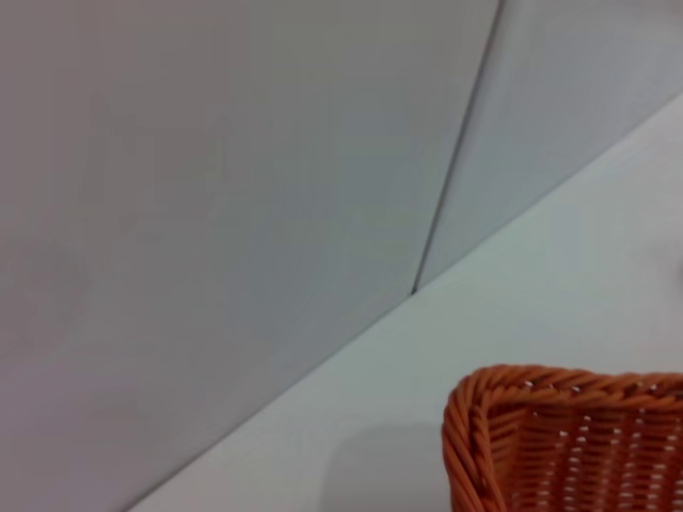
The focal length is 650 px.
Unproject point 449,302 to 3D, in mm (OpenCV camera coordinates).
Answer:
(70, 27, 396)

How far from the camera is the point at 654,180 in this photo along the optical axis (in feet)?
1.709

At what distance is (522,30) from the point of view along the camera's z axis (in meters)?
0.307

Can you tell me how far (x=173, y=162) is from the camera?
0.191 metres

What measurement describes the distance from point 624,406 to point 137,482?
0.203 meters

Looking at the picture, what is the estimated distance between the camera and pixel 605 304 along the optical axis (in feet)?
1.345

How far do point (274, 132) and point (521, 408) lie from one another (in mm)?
139

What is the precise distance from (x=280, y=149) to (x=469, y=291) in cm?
21.7

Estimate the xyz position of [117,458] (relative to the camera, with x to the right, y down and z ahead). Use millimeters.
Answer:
(-86, 79, 260)

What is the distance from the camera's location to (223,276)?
0.791ft

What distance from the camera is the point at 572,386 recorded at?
25.0 centimetres

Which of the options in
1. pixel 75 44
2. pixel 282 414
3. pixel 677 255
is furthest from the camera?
pixel 677 255

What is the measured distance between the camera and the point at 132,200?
18.9cm

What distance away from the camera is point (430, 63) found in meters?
0.263

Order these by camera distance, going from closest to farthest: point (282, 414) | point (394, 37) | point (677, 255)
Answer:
point (394, 37)
point (282, 414)
point (677, 255)

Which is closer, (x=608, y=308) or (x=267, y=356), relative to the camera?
(x=267, y=356)

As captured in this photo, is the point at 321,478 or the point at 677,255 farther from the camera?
the point at 677,255

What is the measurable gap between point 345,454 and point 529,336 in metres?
0.138

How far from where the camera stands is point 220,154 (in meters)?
0.203

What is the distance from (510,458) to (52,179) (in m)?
0.200

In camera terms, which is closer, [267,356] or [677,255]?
[267,356]

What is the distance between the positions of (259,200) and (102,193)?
0.206 ft

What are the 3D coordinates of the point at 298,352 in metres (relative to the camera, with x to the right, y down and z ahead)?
(-0.018, 0.047, 0.324)
